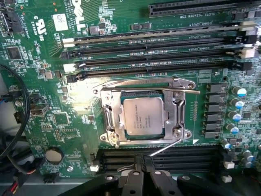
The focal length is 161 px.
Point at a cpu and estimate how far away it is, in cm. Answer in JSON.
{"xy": [142, 117], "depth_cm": 16.5}
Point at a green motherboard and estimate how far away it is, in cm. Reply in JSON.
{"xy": [52, 81], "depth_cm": 16.5}
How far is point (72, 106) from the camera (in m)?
0.175
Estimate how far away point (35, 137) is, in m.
0.195
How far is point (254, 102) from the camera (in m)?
0.160
